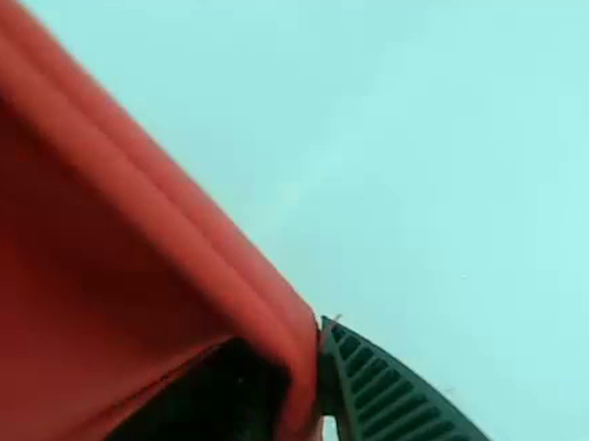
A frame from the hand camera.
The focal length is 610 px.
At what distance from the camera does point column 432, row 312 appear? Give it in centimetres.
60.7 centimetres.
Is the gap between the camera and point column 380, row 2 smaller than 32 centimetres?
No.
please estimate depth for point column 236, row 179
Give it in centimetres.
72.2 centimetres.
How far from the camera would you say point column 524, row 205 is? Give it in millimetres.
564 millimetres.
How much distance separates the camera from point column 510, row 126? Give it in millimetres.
572 millimetres.
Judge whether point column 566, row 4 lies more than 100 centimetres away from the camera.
No.
